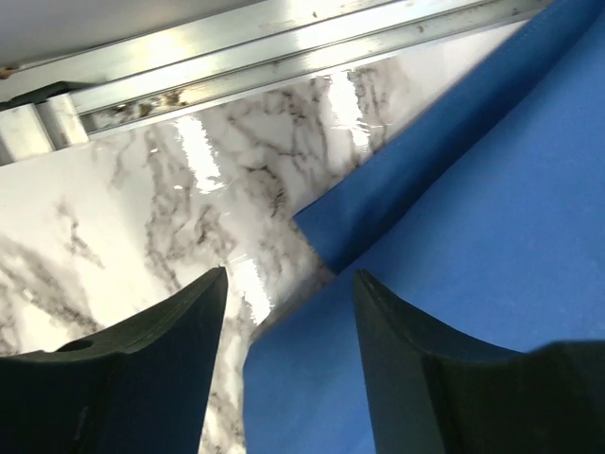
The z-distance from the camera to the point at <527, 98> is 0.151 meters.
From the camera, the point at <475, 266> is more distant than the point at <386, 395> by 0.085 meters.
Looking through the camera, the point at <51, 107> is about 0.170 meters away.
